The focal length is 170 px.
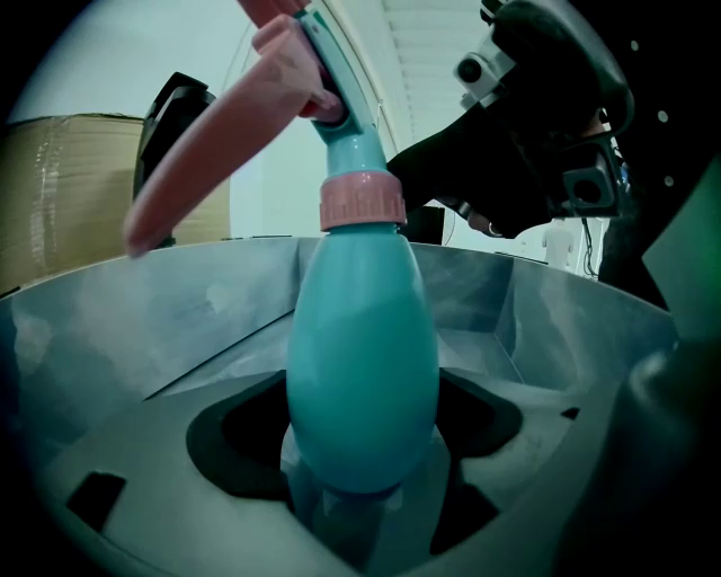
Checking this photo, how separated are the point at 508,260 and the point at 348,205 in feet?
0.871

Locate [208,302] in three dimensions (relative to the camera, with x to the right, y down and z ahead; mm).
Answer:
(-172, 16, 153)

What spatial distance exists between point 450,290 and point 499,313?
0.307 feet

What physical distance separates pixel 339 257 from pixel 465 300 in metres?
0.253

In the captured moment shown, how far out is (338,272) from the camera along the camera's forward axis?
6.5cm

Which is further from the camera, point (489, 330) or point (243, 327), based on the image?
point (489, 330)

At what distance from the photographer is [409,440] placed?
0.062 metres

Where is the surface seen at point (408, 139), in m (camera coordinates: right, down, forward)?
(0.587, -1.862, 1.678)

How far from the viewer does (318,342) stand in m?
0.064

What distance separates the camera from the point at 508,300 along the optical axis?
0.208 m

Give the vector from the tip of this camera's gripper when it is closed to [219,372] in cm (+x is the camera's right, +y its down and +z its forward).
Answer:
(-16.7, 4.1, 3.5)

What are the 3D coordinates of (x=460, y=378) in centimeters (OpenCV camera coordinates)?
(4.9, 4.5, 7.2)

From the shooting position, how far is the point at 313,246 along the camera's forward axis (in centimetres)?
28.7

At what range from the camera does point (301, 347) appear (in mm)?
69

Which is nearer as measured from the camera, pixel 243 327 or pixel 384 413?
pixel 384 413

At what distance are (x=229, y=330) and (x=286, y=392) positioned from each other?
16.7cm

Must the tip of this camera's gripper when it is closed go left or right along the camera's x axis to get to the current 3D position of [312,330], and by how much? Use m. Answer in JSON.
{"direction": "left", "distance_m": 0.028}

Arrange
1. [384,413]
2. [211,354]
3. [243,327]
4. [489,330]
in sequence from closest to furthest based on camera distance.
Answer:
[384,413]
[211,354]
[243,327]
[489,330]

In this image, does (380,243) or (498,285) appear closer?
(380,243)

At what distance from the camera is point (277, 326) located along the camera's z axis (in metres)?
0.255

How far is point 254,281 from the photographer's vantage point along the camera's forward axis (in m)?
0.214

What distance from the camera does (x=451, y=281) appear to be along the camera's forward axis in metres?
0.248

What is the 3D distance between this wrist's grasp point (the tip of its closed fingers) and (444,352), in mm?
146

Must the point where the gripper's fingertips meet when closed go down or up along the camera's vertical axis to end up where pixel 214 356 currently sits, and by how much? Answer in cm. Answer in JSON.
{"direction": "down", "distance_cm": 3.2}

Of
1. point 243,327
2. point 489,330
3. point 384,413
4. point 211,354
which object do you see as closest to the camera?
point 384,413
